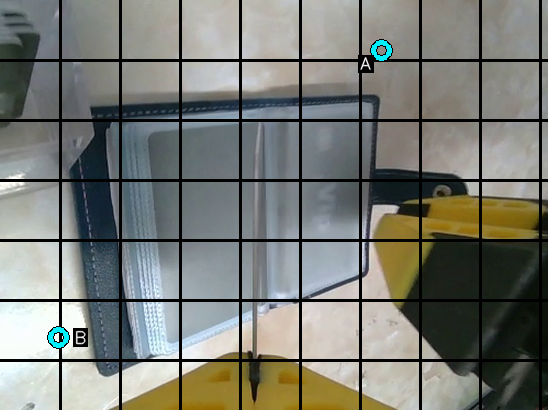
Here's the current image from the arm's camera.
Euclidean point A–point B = 21.1 centimeters.
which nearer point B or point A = Point B.
